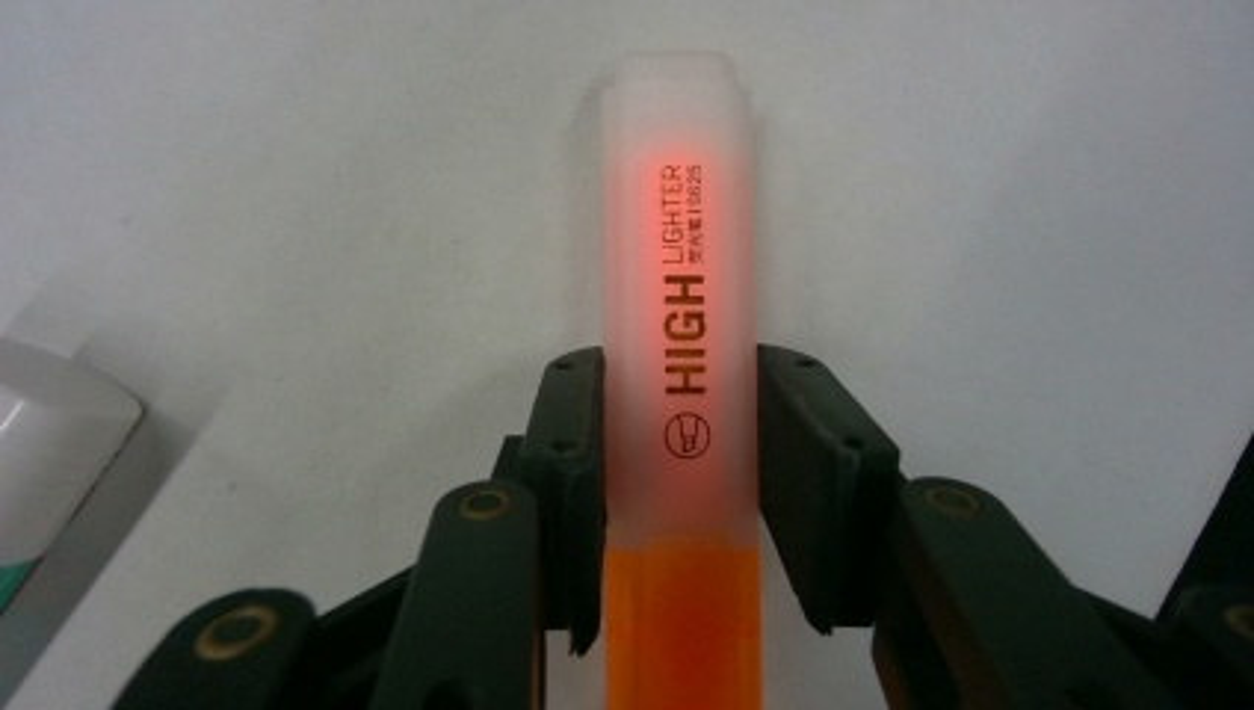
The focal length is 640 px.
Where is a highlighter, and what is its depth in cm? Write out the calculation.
Location: (675, 128)
Edges: (607, 383), (754, 380)
Apparent size = sqrt((754 - 607)**2 + (383 - 380)**2) = 147 px
Actual size ~ 2.0 cm
Distance = focal length * actual size / apparent size = 640 * 2.0 / 147 = 8.7 cm
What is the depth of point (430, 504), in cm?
11.0
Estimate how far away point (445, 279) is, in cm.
11.5
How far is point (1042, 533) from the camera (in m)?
0.11
